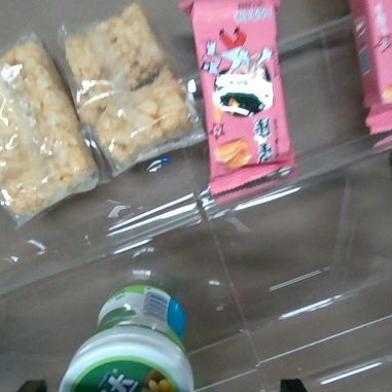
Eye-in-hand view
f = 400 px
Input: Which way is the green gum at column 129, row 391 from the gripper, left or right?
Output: Left.
